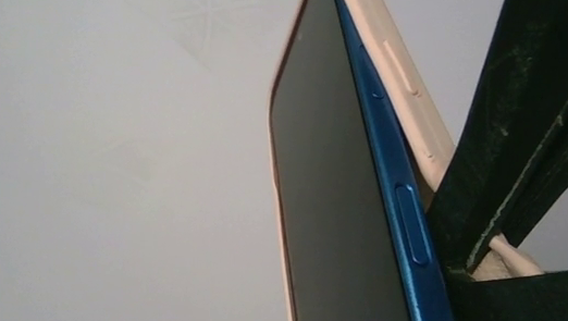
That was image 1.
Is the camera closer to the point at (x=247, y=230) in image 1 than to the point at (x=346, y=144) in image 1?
no
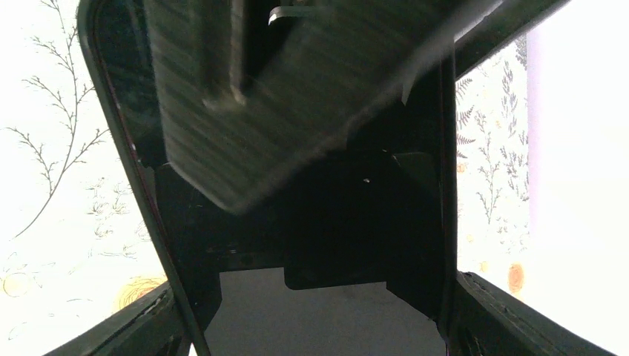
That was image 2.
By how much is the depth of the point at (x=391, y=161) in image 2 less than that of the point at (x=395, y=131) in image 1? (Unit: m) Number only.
0.030
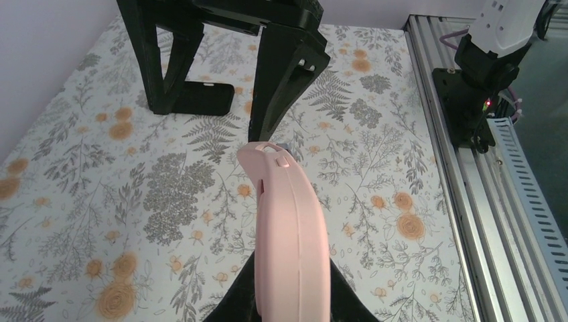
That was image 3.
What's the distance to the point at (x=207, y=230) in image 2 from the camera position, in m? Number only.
0.077
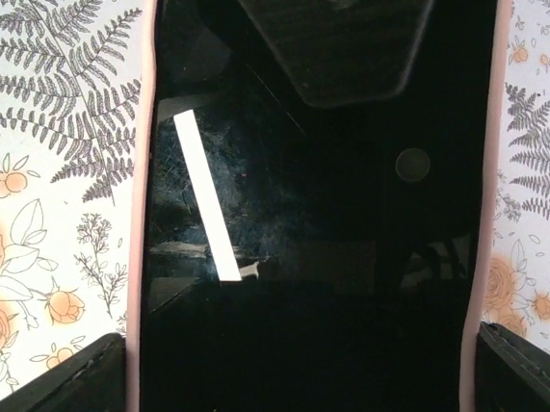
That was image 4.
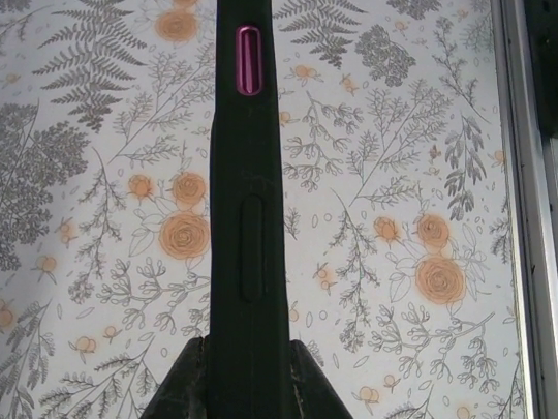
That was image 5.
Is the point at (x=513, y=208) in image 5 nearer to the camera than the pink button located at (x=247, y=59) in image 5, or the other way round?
pink button located at (x=247, y=59) in image 5
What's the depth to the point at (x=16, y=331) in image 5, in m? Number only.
0.302
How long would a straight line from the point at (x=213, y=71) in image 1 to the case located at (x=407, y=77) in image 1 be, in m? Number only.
0.357
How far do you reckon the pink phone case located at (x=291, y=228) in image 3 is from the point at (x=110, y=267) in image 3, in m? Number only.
0.401
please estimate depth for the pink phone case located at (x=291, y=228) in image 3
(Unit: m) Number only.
0.071
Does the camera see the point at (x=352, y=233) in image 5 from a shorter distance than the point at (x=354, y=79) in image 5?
yes
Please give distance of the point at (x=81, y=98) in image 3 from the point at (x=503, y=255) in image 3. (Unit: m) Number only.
0.745
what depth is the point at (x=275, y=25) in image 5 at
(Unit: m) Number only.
0.441
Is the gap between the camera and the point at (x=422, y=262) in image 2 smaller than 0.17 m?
yes
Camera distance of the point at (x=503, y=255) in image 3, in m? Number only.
0.394
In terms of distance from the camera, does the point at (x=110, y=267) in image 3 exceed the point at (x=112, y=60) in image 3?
no
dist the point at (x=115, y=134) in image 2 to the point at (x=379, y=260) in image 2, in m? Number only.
0.069
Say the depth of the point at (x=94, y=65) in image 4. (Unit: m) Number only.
0.242
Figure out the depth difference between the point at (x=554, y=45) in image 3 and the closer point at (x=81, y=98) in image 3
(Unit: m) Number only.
0.121
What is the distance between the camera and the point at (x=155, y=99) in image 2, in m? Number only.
0.066
